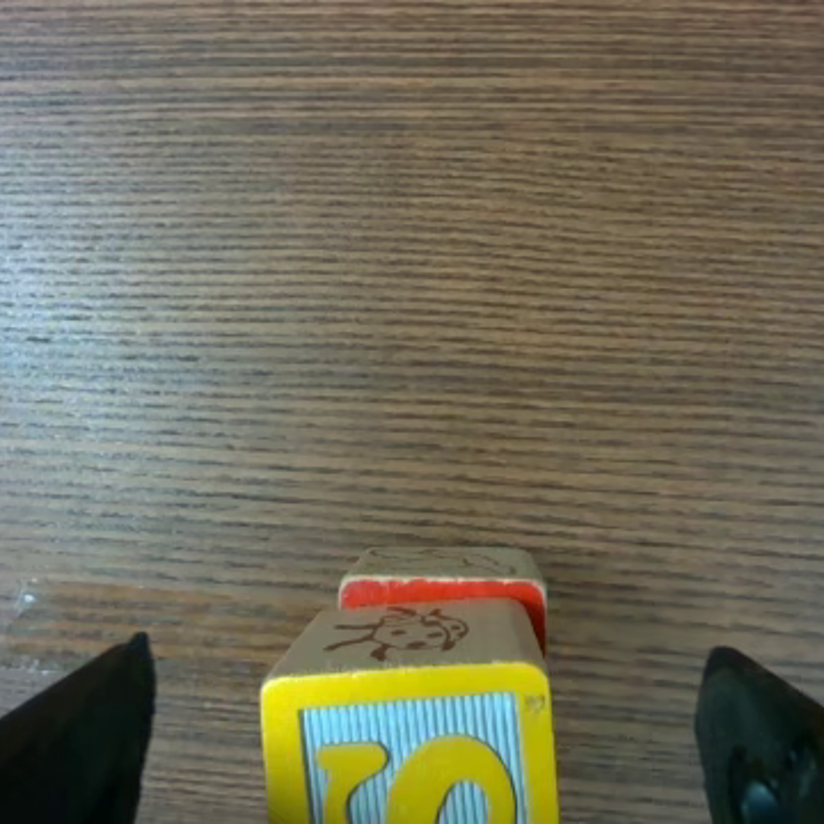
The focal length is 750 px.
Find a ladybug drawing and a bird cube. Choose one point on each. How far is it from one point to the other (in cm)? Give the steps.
Ladybug drawing: pixel (410, 630), depth ≈ 8.9 cm
Bird cube: pixel (403, 694), depth ≈ 7.6 cm
Gap across the image ≈ 0.3 cm
Depth gap = 8.9 - 7.6 = 1.3 cm
Distance = √(gap across the image² + depth gap²) = √(0.3² + 1.3²) = 1.3 cm
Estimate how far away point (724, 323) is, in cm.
13.5
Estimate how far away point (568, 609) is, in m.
0.14
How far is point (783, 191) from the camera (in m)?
0.14
